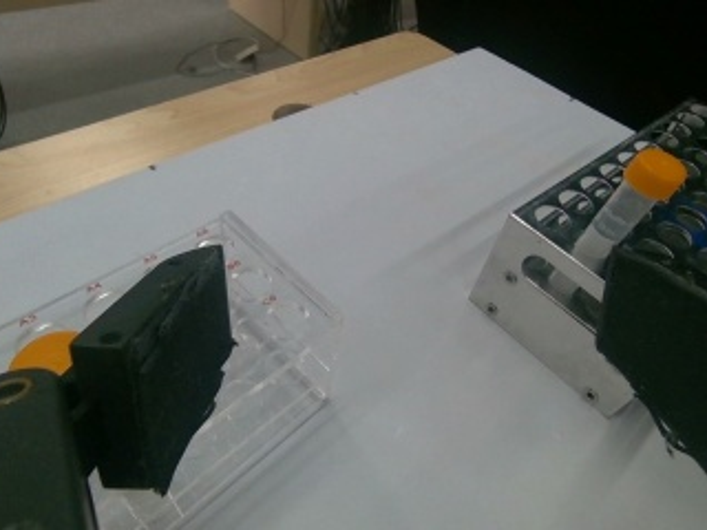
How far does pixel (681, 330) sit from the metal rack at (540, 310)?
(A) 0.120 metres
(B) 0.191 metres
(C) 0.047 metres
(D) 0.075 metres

B

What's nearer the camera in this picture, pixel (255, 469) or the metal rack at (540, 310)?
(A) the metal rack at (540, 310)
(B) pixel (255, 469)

B

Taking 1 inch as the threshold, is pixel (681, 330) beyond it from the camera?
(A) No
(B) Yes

B

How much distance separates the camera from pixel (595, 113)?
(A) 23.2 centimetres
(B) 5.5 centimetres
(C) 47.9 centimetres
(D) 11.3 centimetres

C

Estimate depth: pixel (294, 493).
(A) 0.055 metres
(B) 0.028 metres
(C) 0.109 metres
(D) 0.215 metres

D

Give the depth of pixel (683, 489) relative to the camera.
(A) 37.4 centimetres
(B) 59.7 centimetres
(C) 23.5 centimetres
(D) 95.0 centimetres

C

